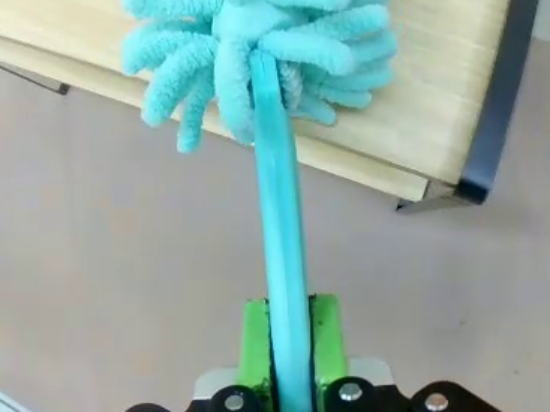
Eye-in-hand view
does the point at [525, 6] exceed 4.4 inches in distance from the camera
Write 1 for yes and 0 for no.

1

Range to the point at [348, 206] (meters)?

Relative to the camera, the point at [348, 206] sits at a depth of 0.529 meters.

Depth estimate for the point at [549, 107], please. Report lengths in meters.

From where the picture was taken, the point at [549, 107] is about 0.498 meters away.

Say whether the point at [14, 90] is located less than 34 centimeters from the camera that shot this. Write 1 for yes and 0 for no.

0

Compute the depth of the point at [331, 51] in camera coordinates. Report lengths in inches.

From the viewpoint of this photo, the point at [331, 51] is 4.9 inches away.

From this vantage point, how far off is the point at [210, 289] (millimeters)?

From where the picture was taken, the point at [210, 289] is about 550 millimeters away.

